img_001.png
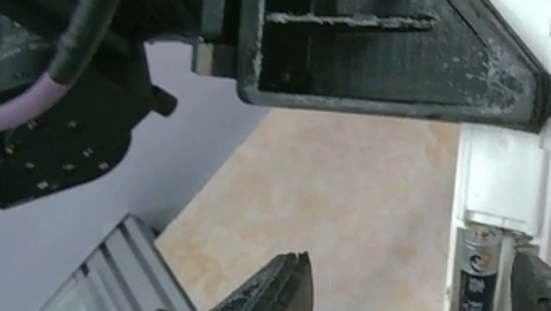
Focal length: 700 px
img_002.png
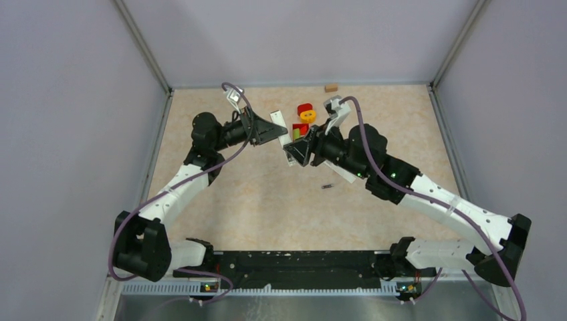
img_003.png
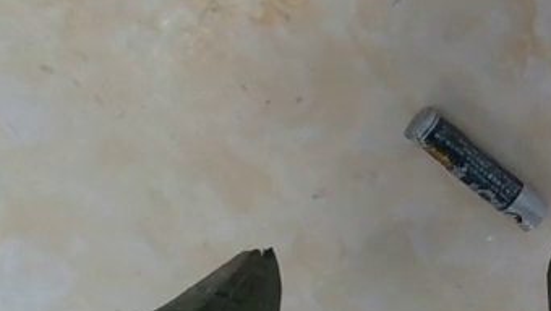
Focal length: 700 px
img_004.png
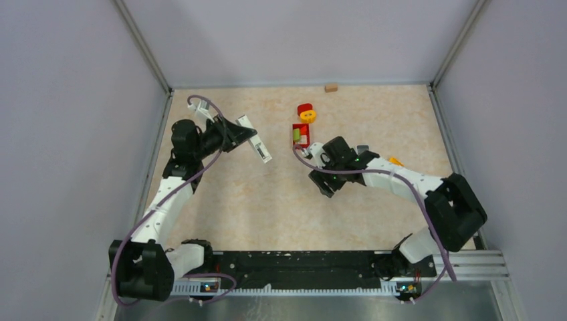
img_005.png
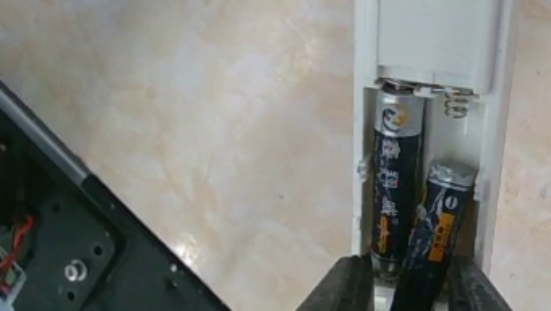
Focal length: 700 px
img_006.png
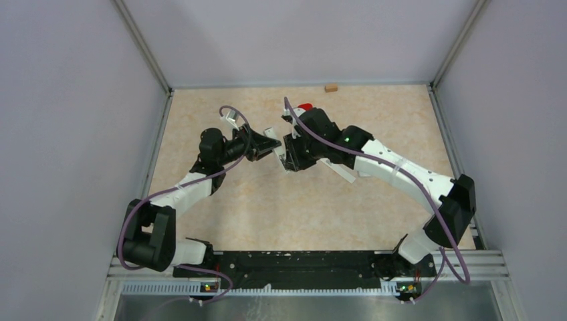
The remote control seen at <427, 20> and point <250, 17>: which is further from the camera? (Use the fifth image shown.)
point <250, 17>
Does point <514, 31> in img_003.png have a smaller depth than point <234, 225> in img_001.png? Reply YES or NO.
YES
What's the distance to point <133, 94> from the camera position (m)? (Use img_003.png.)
0.193
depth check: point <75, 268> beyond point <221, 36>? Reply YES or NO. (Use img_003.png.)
YES
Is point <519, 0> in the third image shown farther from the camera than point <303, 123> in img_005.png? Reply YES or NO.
NO
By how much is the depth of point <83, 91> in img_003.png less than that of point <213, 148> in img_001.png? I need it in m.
0.625
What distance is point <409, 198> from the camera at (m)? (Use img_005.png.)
0.140
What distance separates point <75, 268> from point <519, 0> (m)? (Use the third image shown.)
0.143
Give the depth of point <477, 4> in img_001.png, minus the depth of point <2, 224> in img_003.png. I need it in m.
-0.051
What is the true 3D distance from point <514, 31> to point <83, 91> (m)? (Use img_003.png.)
0.112
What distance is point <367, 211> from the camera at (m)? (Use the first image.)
0.606
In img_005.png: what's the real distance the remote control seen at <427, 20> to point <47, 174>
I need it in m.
0.389
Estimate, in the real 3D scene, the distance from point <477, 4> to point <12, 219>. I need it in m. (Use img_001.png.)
0.679
